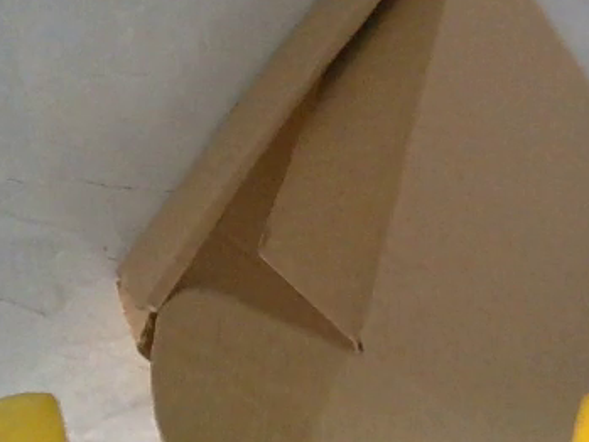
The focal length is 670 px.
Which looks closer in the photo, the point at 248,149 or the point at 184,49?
the point at 248,149

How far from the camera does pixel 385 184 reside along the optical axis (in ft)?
0.509

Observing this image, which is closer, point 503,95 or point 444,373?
point 444,373

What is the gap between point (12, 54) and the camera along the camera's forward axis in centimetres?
17.9

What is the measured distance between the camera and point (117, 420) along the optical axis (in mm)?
224

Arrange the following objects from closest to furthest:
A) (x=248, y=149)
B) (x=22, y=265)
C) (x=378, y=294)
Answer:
(x=378, y=294), (x=248, y=149), (x=22, y=265)

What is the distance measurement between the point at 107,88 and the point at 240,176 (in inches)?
2.12

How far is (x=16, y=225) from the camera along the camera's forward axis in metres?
0.192

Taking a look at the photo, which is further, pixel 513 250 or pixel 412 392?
pixel 513 250

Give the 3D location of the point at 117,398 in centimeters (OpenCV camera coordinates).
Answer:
(-5.8, 5.8, 22.2)

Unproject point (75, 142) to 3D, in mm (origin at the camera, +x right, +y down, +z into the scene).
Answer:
(-64, -23, 193)

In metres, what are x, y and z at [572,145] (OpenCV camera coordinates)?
(0.093, -0.025, 0.218)

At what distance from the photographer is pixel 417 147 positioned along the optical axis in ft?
0.521

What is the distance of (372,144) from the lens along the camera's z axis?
0.164 m

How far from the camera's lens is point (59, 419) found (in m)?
0.094

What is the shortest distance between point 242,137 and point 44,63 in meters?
0.059

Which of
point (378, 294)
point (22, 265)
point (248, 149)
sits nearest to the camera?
point (378, 294)

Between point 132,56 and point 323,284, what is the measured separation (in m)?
0.095

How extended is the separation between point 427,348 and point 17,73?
130 mm

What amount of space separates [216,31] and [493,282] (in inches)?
4.38

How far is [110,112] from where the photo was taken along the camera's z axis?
19.6cm

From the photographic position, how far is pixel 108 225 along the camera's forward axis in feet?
0.672
